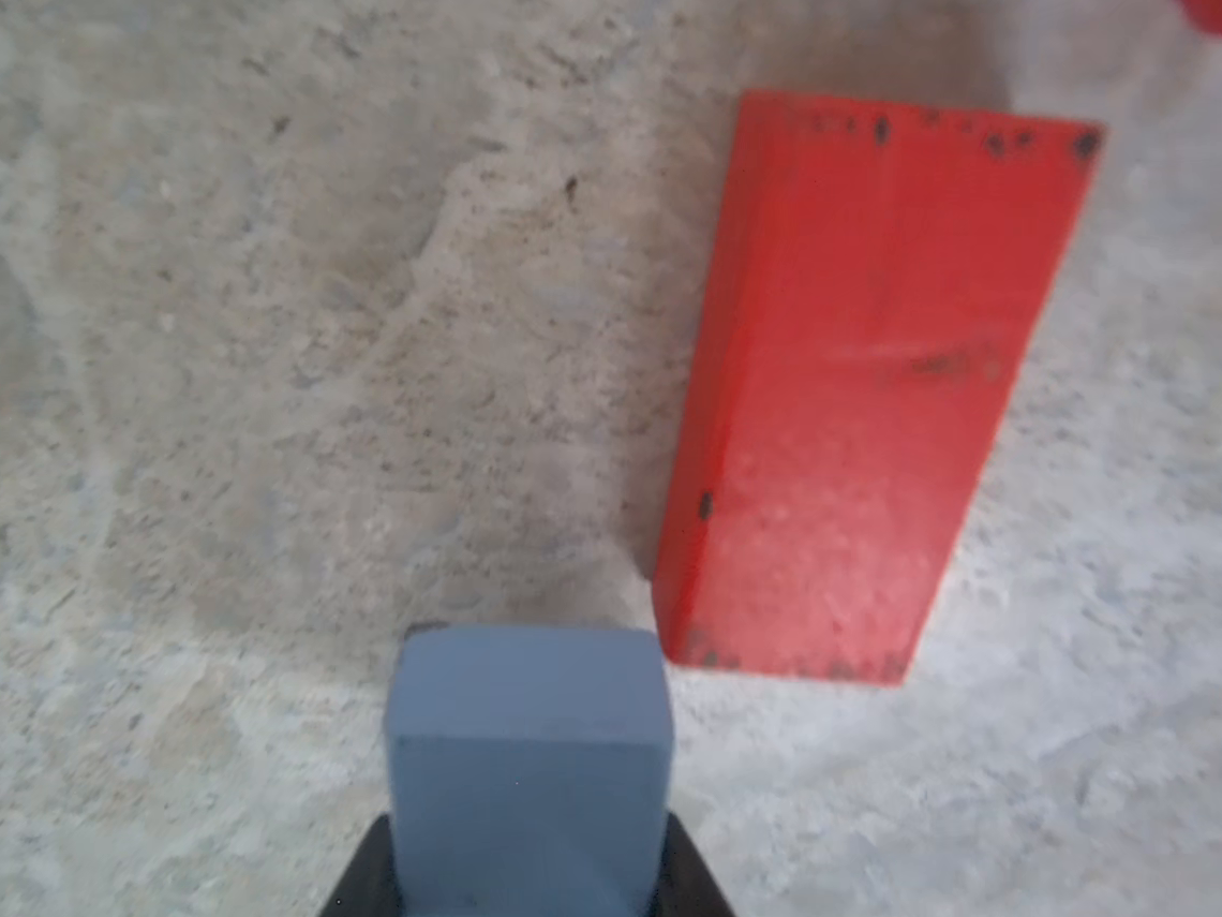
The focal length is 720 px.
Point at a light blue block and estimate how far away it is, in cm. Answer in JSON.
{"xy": [562, 852], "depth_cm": 7.2}
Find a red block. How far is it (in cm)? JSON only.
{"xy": [897, 213], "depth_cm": 6.5}
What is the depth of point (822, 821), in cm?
11.5
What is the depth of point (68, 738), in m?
0.113
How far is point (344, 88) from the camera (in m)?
0.074
